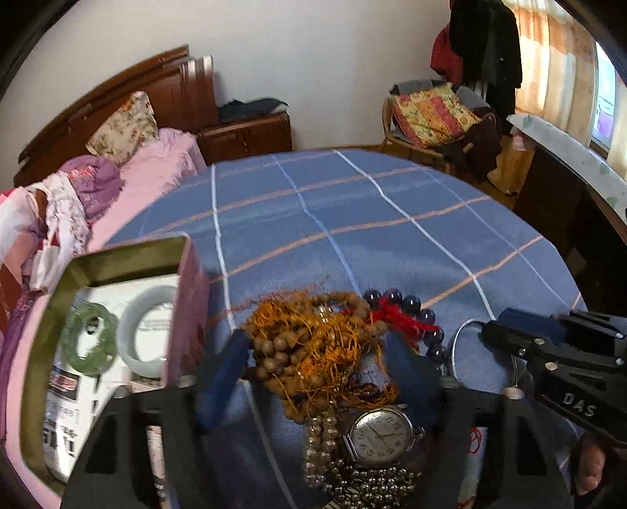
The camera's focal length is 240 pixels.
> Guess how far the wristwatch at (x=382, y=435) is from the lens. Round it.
10 cm
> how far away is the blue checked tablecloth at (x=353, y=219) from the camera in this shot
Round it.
22 cm
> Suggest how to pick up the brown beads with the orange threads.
Lift slowly, without snagging the threads.
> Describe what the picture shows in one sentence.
A gripper reaches over a cloth-covered table holding a tangle of beads, a watch and an open tin with two rings, with a bed and a chair in the bedroom behind.
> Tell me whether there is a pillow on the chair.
Yes, there is.
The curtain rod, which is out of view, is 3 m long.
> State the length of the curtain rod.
The curtain rod is 3 m long.
